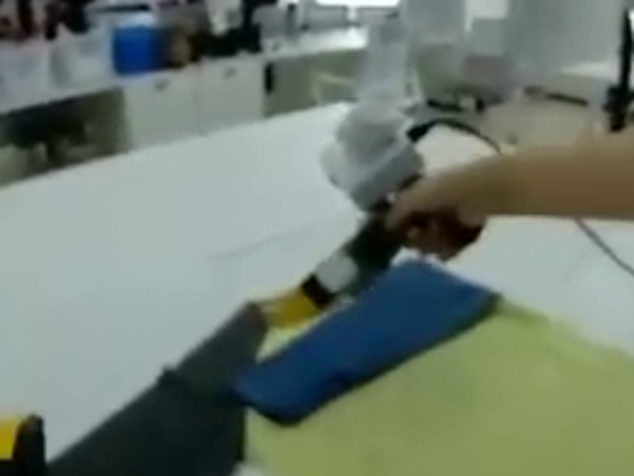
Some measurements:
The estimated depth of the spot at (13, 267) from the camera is 696 millimeters.
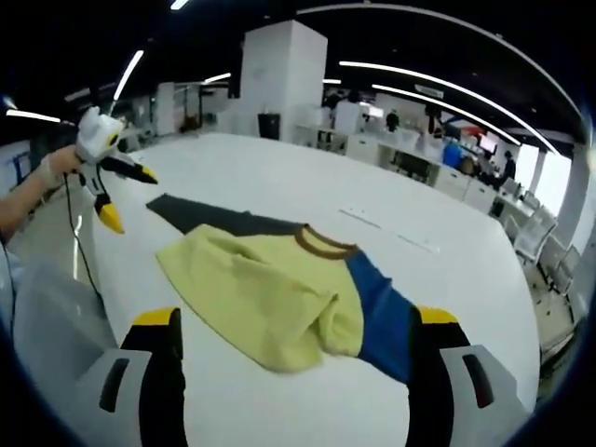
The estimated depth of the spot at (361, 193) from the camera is 643 millimeters.
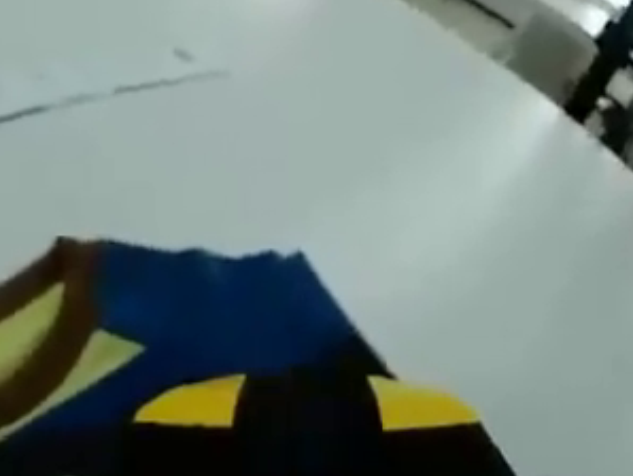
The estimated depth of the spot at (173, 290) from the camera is 208 millimeters.
